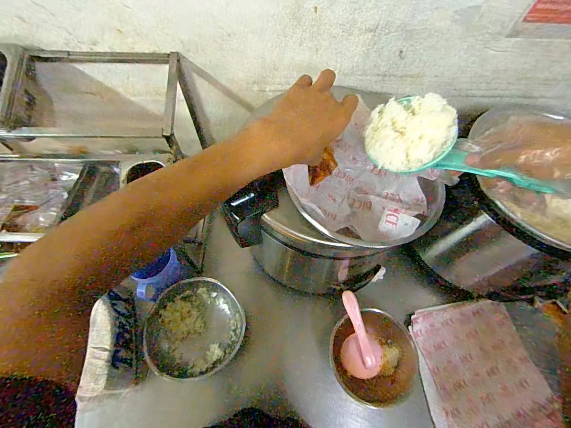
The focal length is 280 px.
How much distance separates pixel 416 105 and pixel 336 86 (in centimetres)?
37.1

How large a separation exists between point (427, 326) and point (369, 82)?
61.0cm

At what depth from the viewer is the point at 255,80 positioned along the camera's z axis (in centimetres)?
63.7

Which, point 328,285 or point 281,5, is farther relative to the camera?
point 328,285

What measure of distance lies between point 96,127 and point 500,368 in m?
1.17

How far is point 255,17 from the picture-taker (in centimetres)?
52.4

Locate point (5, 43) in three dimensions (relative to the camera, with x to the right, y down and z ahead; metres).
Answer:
(-0.539, -0.328, 0.533)

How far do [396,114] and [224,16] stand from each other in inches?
15.82

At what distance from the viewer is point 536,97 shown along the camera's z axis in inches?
26.86

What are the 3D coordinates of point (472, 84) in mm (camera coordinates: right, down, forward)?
(425, -294, 633)

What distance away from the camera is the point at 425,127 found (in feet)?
1.01

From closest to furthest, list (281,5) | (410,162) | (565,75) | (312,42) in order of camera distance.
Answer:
1. (410,162)
2. (281,5)
3. (312,42)
4. (565,75)

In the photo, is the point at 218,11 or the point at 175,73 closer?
the point at 218,11

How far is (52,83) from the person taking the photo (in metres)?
0.61

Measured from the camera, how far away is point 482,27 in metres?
0.54

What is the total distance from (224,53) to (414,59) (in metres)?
0.40

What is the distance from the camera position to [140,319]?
0.62 metres

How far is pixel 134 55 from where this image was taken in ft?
1.92

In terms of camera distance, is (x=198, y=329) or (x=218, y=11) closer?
(x=218, y=11)

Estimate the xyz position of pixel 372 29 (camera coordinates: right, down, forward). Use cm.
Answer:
(16.8, -35.6, 53.8)

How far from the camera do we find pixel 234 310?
2.264 ft

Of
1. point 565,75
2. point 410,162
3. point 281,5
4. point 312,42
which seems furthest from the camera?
point 565,75

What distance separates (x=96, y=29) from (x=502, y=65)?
2.753 ft
